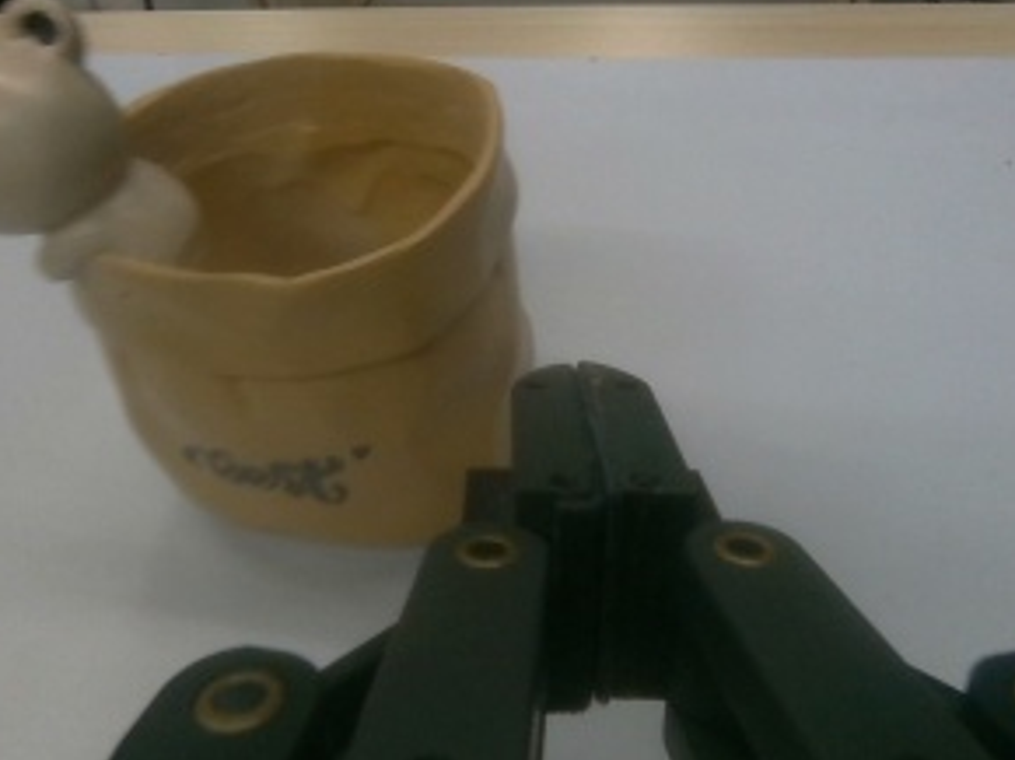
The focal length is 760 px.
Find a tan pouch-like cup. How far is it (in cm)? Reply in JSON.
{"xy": [320, 348], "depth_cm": 11.5}
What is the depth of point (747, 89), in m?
0.272
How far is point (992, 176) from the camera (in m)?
0.223
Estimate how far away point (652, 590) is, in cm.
7.5
